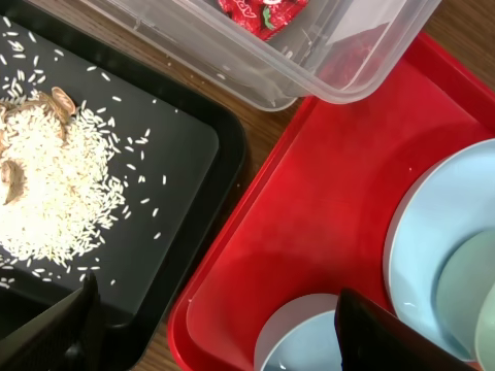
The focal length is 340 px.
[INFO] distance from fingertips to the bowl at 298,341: 0.207 m
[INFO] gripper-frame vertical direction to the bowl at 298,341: down
